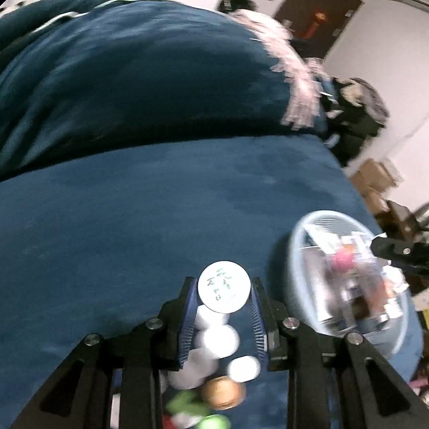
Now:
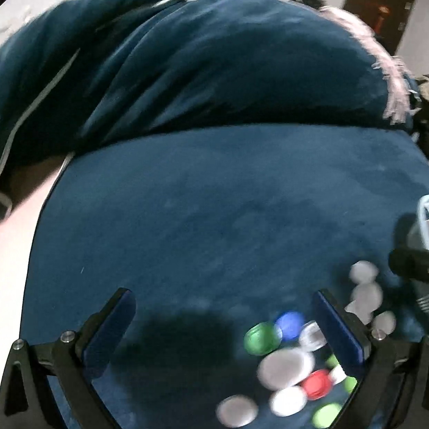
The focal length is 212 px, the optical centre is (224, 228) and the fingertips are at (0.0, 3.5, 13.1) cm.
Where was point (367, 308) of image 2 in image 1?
[217, 355]
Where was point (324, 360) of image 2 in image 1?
[164, 405]
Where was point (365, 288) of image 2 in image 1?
[215, 332]
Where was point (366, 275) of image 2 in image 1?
[216, 319]
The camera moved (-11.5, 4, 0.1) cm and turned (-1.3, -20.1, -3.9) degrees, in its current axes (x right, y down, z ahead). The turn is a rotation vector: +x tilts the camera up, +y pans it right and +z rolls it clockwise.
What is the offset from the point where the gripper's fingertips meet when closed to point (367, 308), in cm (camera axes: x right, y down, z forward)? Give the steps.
Match in image 1: (217, 355)
Lens distortion: too large to triangulate
Estimated depth ≈ 19.4 cm
Right of the camera ≈ 16.8 cm
Down from the camera ≈ 9.4 cm
From the fingertips = (right, down, depth) - fingertips = (16.8, 9.4, 19.4) - (0.0, 3.5, 13.1) = (16.8, 5.9, 6.3) cm
Is that point where the fingertips would close? no
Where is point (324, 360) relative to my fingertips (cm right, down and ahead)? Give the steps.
Match in image 1: (164, 405)
Lens distortion: too large to triangulate
Estimated depth ≈ 17.0 cm
Right of the camera ≈ 10.3 cm
Down from the camera ≈ 13.7 cm
From the fingertips = (right, down, depth) - fingertips = (10.3, 13.7, 17.0) - (0.0, 3.5, 13.1) = (10.3, 10.2, 3.9) cm
Is that point where the fingertips would close? no
